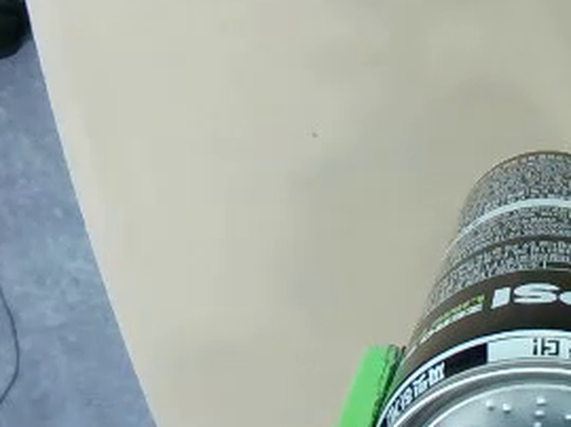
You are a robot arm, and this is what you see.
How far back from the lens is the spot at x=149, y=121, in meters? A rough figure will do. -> 0.46 m
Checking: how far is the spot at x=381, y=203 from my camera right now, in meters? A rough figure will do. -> 0.42 m
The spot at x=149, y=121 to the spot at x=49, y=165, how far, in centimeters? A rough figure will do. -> 123 cm
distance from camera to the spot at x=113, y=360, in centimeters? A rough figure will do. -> 169 cm
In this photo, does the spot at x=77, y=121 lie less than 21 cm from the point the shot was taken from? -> no
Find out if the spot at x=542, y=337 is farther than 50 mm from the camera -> yes
